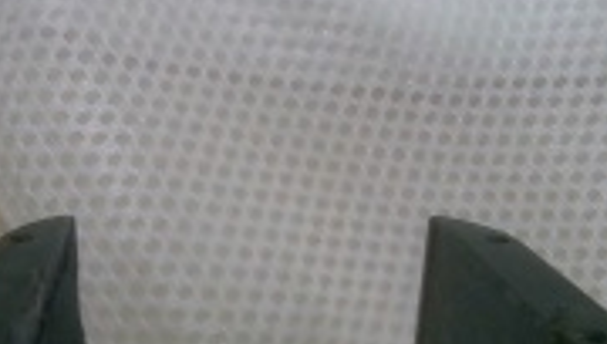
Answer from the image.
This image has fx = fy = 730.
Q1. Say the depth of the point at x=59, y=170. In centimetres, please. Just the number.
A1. 15.7

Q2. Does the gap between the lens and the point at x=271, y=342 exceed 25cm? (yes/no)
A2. No

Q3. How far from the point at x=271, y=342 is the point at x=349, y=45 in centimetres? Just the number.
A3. 7.8

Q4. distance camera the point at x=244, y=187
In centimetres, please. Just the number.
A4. 16.8

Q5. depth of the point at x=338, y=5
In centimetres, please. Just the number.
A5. 19.1

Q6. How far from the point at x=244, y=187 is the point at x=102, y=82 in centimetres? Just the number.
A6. 4.1

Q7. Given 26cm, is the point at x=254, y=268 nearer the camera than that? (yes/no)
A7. Yes

